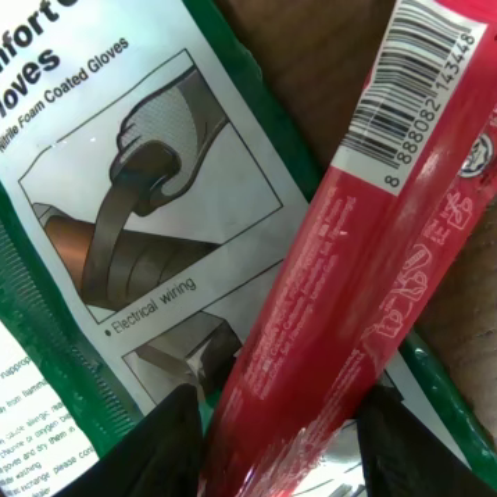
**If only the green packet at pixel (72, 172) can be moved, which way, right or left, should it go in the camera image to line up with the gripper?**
right

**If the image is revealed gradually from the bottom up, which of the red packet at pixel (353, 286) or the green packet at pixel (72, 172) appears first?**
the red packet

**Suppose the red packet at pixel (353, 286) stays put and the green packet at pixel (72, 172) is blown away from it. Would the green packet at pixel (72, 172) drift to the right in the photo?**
no

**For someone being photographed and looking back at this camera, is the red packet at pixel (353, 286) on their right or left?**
left

